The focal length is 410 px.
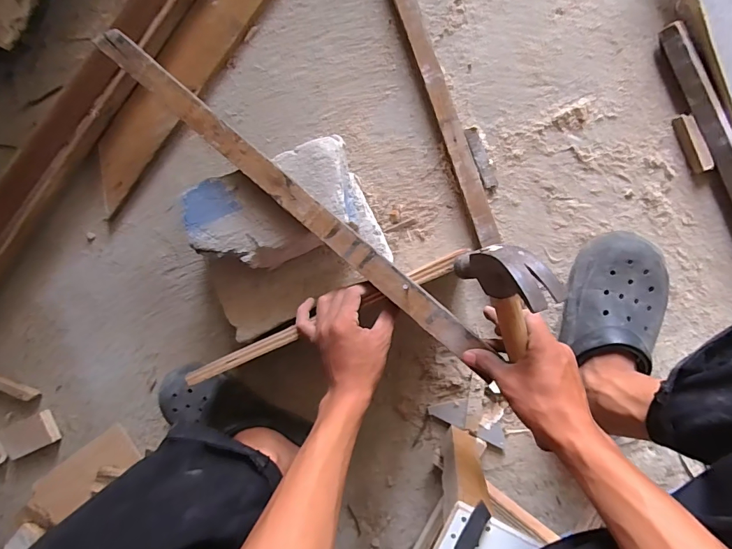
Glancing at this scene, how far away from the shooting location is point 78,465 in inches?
26.46

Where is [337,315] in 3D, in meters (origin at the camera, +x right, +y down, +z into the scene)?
(-0.031, 0.044, 0.442)

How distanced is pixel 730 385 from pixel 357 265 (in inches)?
14.40

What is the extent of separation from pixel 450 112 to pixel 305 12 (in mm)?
269

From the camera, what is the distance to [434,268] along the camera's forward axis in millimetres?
464

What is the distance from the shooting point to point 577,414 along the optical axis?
1.154ft

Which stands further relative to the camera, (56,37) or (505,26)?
(56,37)

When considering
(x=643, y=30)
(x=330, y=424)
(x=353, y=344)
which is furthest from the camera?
(x=643, y=30)

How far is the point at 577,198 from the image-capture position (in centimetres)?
57.5

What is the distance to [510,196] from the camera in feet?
1.93

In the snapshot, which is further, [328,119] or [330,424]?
[328,119]

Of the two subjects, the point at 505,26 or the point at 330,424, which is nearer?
the point at 330,424

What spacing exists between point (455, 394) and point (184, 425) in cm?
37.9

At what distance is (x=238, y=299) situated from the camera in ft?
1.91

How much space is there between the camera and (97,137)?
648 millimetres

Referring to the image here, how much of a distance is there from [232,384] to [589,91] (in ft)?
2.18

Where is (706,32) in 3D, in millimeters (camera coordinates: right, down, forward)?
(422, -300, 507)

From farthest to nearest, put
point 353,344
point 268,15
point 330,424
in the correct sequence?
point 268,15, point 353,344, point 330,424

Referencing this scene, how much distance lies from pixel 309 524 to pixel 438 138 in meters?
0.50

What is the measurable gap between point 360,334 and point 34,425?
2.169 ft

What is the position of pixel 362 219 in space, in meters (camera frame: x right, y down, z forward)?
(-0.005, -0.073, 0.549)

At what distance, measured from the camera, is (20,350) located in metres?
0.71

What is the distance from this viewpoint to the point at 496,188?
0.59 meters
